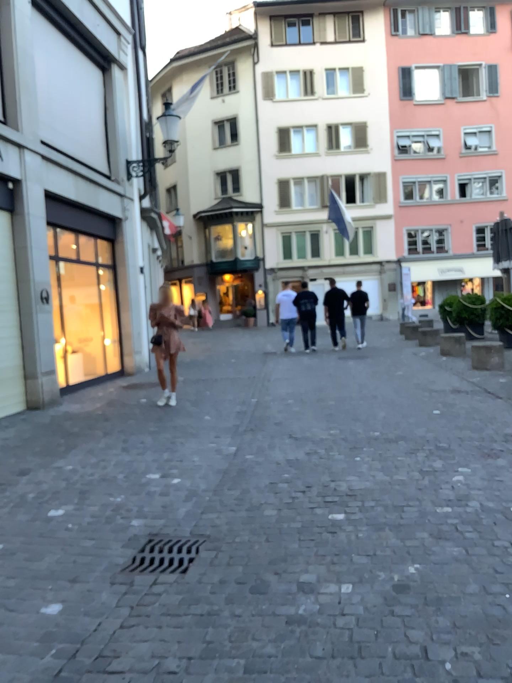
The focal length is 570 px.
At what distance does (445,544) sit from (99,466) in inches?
117

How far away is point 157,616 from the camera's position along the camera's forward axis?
98.2 inches

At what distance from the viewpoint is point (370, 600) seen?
2475 mm

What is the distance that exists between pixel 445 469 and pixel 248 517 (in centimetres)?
158

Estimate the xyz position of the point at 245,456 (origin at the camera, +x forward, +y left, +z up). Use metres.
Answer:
(4.92, 0.08, -1.05)

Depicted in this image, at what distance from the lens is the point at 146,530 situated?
3.49m

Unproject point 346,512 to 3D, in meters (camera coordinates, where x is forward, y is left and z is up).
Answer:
(3.53, -0.57, -1.10)

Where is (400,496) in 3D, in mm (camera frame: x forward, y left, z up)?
(3734, -947, -1058)

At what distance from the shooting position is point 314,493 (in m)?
3.91

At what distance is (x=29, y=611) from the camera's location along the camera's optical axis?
2611 millimetres

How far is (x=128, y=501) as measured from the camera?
401 centimetres

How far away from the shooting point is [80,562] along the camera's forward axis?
3.09 m

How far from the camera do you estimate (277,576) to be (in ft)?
9.07

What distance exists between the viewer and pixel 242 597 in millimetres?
2588

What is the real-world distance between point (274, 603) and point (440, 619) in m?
0.69
